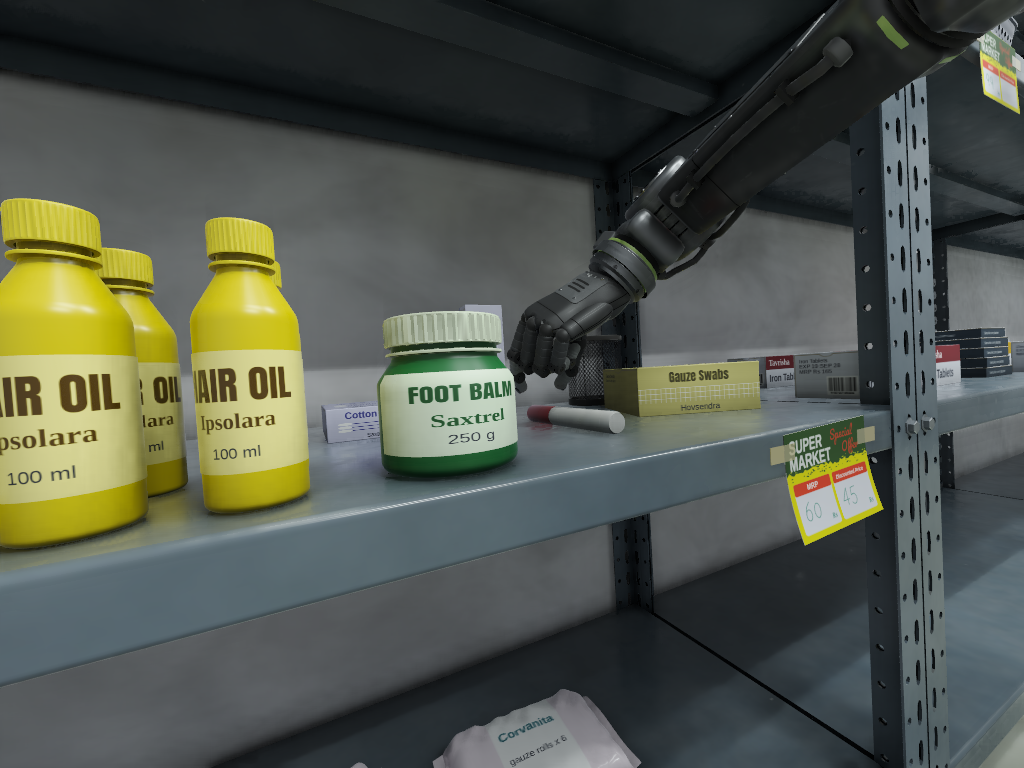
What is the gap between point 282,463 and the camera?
0.18 meters

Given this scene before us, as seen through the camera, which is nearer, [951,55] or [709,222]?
[951,55]

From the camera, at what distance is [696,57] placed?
48.3 cm

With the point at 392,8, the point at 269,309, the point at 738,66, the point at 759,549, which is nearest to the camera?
the point at 269,309

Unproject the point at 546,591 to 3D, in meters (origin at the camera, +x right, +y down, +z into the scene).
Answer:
(0.055, 0.334, 0.672)

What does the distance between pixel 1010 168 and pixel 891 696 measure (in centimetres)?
106.4

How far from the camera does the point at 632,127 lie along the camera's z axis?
24.29 inches

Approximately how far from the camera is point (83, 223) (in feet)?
0.54

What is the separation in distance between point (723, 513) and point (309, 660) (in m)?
0.77

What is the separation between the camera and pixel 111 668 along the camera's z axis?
1.436 ft

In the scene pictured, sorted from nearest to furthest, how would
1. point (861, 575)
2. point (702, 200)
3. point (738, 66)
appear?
point (702, 200)
point (738, 66)
point (861, 575)

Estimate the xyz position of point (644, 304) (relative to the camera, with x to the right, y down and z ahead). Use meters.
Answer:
(0.243, -0.146, 0.766)

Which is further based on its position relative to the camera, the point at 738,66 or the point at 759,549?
the point at 759,549

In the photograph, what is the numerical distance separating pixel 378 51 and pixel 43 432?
47.8 centimetres

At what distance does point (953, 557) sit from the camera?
839 millimetres

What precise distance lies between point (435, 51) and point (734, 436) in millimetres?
488

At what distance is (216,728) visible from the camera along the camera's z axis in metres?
0.48

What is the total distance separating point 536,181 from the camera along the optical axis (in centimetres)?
66.7

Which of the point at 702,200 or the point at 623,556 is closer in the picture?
the point at 702,200

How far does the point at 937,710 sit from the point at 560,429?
0.46 metres

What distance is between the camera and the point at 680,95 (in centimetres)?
52.2

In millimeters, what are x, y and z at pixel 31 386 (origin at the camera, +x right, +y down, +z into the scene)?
(-168, 1, 146)

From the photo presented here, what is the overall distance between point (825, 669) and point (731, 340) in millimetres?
568
